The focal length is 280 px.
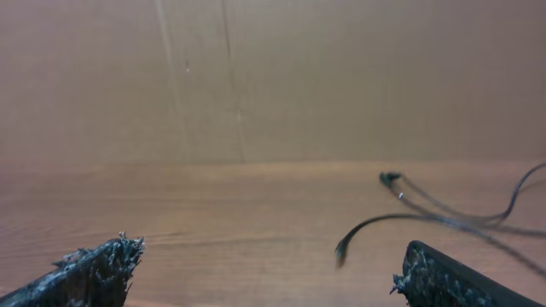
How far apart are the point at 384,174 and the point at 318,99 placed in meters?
0.196

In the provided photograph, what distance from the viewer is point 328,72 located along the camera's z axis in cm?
54.6

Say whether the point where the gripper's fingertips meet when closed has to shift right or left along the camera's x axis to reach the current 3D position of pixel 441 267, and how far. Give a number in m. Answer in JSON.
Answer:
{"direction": "right", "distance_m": 0.047}

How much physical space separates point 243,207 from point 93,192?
35.2 centimetres

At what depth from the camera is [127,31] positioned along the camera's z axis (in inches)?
23.03

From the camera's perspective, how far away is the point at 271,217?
1.477 ft

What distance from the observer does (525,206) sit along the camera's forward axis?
410mm

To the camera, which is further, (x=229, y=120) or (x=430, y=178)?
(x=229, y=120)

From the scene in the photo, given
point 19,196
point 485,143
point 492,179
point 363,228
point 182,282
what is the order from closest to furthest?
point 182,282 → point 363,228 → point 492,179 → point 485,143 → point 19,196

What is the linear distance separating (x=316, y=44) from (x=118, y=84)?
0.454 meters

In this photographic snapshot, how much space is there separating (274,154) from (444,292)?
559 millimetres

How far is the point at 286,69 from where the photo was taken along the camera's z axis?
21.97 inches

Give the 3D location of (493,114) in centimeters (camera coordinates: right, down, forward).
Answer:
(42.4, -7.1, 52.2)

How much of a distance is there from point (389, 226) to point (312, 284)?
0.503 ft

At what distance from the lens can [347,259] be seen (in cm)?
35.1

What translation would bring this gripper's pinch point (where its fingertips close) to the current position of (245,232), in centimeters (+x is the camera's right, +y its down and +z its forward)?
(-3.9, 8.7, 32.6)

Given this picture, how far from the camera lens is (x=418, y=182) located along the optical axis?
1.633 feet

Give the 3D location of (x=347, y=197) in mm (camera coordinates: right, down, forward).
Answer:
(133, 79, 480)

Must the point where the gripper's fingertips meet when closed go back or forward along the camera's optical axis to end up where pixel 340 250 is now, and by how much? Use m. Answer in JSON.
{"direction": "forward", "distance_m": 0.271}

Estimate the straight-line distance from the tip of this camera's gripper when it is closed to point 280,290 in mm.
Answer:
257

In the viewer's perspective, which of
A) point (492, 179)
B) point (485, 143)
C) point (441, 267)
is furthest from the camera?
point (485, 143)

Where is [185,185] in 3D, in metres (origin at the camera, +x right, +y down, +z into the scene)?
(-0.179, 0.070, 0.581)

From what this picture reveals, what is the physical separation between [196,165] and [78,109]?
1.067ft

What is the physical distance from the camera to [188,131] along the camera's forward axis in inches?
25.46

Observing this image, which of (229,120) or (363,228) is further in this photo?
(229,120)

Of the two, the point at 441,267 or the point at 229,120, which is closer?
the point at 441,267

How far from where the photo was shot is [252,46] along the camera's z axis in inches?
21.77
